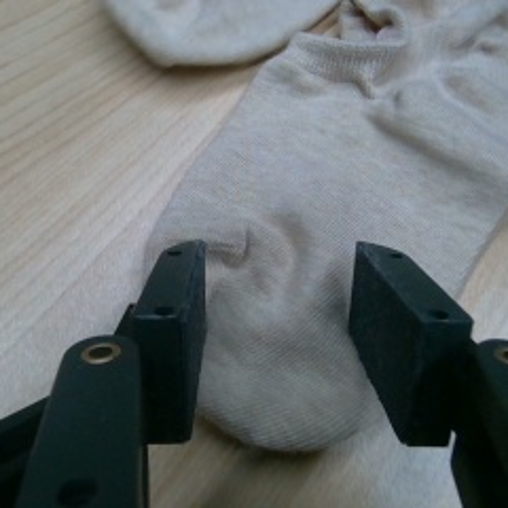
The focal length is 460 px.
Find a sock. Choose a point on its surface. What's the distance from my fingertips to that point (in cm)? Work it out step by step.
Where the fingertips would meet: at (274, 284), depth ≈ 11.4 cm
Sock: at (367, 147), depth ≈ 14.0 cm
Ahead = object depth - fingertip depth = 14.0 - 11.4 = 2.6 cm
Right of the fingertips ≈ 3.1 cm
Down from the fingertips ≈ -4.0 cm
Distance = sqrt(ahead^2 + right^2 + down^2) = sqrt(2.6^2 + 3.1^2 + (-4.0)^2) = 5.7 cm
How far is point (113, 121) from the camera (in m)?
0.141
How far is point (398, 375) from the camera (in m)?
0.077
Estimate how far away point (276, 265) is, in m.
0.103
